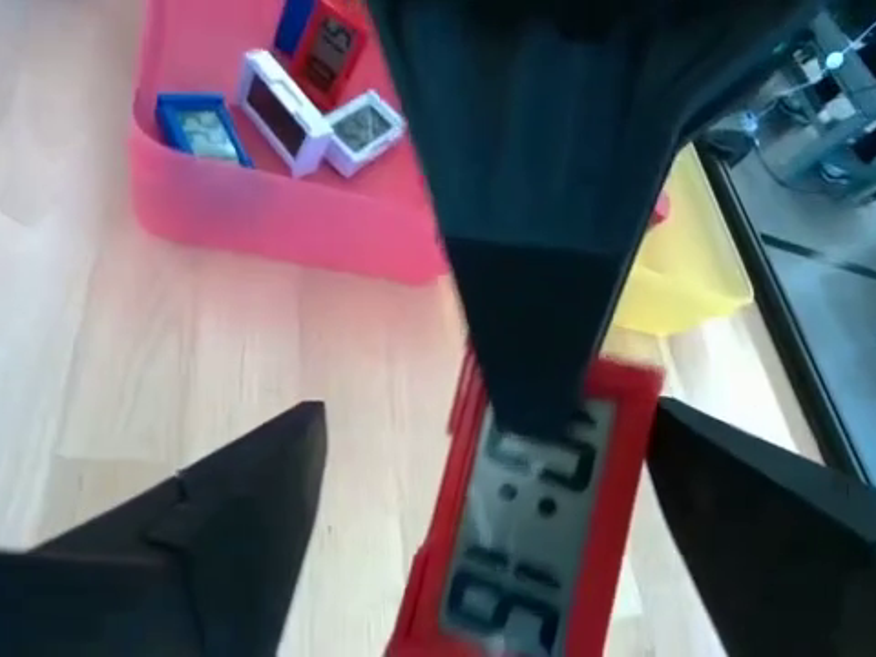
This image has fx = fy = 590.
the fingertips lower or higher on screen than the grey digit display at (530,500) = higher
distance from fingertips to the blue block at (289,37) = 34.7 cm
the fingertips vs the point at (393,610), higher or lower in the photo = higher
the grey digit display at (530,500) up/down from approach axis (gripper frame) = down by 0.3 cm
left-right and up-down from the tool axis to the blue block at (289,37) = left by 10.3 cm / up by 9.6 cm
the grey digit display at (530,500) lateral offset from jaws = right by 0.5 cm
